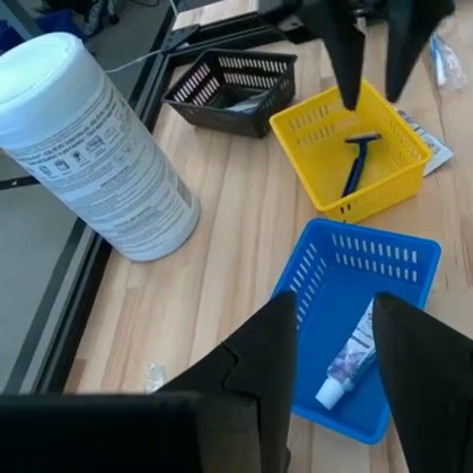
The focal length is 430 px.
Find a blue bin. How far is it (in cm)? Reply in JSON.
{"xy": [326, 268], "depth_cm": 39.6}
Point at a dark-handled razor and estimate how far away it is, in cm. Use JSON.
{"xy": [363, 150], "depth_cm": 45.8}
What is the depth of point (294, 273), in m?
0.35
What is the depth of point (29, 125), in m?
0.32
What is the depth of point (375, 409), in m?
0.32
